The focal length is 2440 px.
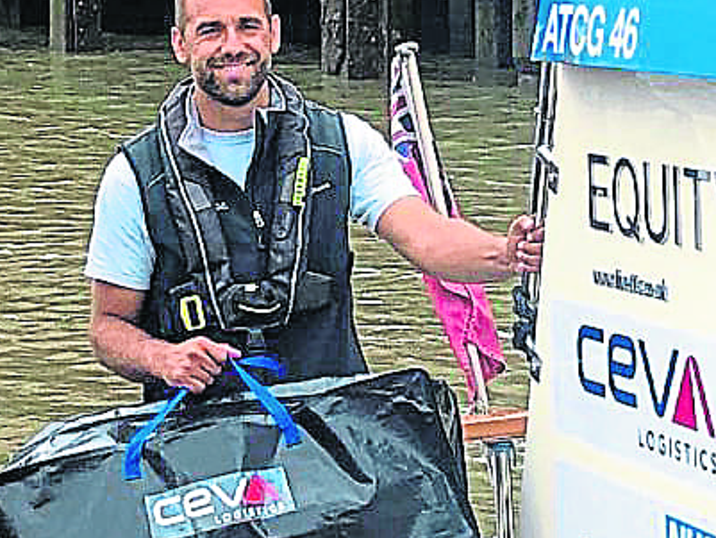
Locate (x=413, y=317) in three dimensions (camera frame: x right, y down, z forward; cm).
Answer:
(25, 22, 1098)

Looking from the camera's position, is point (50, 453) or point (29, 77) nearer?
point (50, 453)

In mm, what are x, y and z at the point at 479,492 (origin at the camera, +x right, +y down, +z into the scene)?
(417, 766, 8367)

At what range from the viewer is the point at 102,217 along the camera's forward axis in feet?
14.5

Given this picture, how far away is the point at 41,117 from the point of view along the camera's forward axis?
18655 mm

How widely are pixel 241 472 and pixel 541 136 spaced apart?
71 centimetres

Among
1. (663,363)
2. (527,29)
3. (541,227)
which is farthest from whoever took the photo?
(527,29)

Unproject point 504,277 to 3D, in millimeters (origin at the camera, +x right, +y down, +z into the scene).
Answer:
(269, 16, 4477)

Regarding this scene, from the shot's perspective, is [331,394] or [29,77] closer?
[331,394]

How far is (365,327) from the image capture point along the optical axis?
421 inches

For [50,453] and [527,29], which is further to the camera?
[527,29]

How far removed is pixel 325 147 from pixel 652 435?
4.11ft

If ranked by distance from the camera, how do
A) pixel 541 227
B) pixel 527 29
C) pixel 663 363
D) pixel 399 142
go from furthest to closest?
1. pixel 527 29
2. pixel 399 142
3. pixel 541 227
4. pixel 663 363

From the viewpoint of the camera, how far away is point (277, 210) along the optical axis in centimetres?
440

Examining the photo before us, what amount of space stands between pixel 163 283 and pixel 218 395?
0.28m

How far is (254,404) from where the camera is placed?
388cm

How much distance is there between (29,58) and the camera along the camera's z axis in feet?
77.6

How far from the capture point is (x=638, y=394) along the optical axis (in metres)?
3.47

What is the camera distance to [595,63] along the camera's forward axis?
3.58 metres

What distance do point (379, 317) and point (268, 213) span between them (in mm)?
6552

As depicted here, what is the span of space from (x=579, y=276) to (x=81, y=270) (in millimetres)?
8741

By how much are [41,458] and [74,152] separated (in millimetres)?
12693

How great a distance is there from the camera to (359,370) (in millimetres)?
4617
